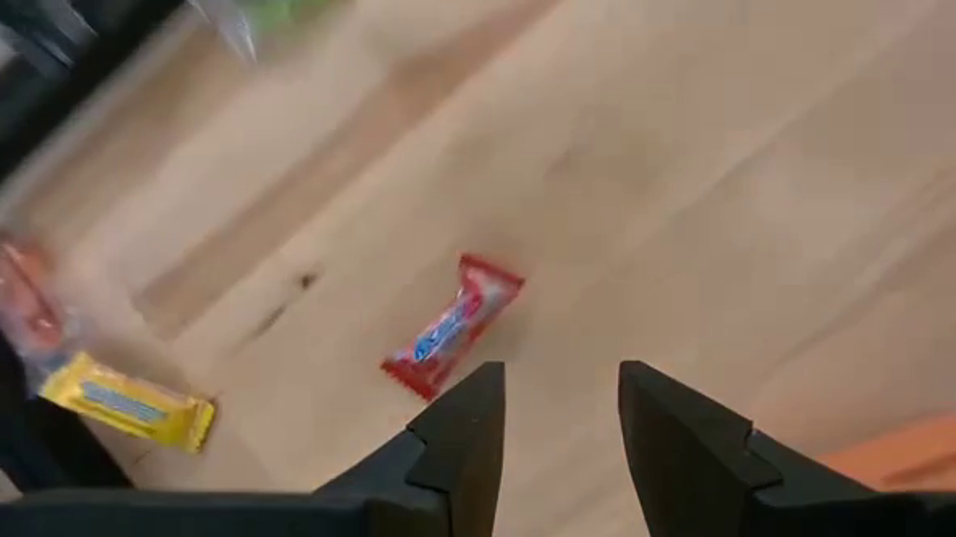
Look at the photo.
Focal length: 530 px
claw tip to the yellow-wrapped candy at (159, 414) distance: 193 mm.
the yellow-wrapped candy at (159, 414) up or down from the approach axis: Down.
